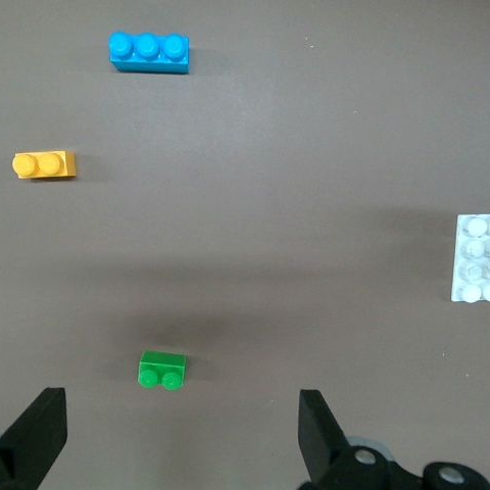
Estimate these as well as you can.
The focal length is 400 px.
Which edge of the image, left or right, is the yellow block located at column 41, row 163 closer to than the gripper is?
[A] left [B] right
[A]
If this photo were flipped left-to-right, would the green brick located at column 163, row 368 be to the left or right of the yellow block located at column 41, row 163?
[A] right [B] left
[B]
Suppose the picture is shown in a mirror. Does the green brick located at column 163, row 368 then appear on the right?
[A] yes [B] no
[A]
